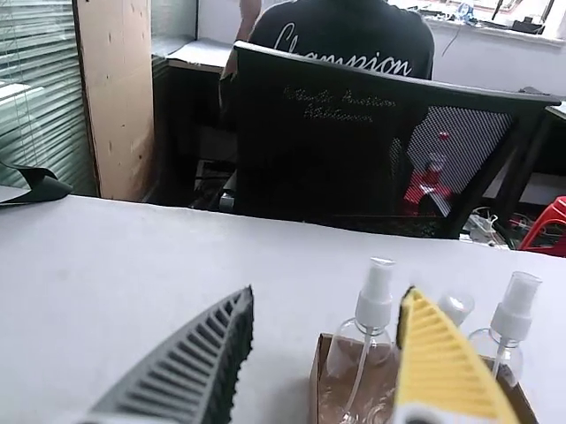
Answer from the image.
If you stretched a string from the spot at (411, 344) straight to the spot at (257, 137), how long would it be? 58.2 cm
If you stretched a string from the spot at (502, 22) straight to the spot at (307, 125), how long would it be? 195.2 cm
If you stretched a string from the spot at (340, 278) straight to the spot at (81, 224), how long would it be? 32.4 cm
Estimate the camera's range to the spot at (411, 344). 10.7 cm
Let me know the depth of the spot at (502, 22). 203.4 cm
